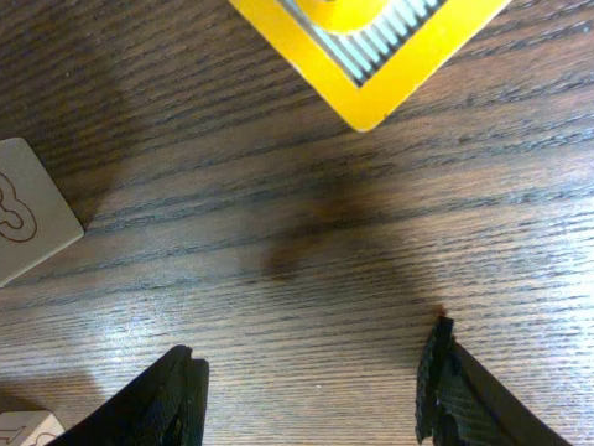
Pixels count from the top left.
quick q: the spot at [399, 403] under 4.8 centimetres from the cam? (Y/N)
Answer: N.
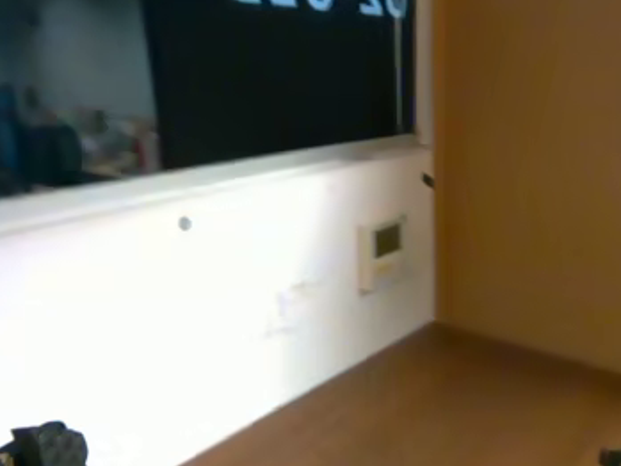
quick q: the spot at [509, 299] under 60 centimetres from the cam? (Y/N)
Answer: N.
